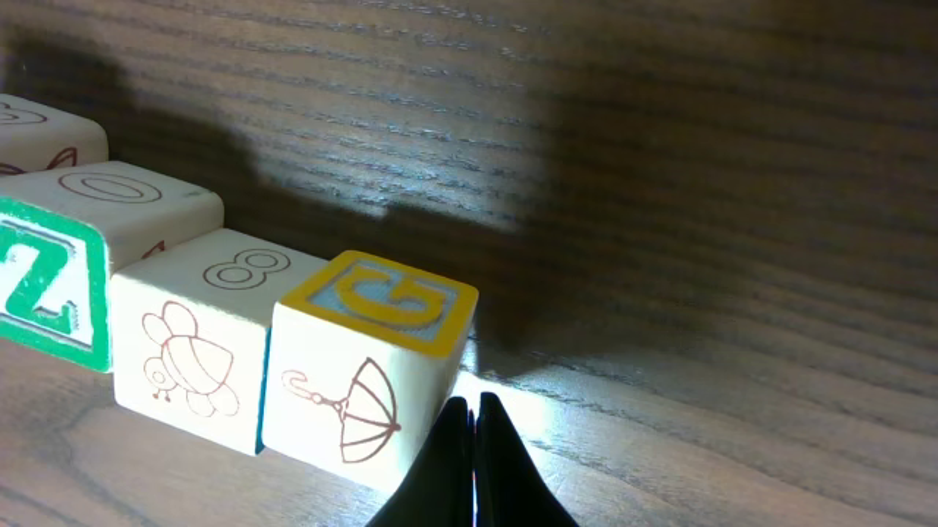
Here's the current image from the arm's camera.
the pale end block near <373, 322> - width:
0.030 metres
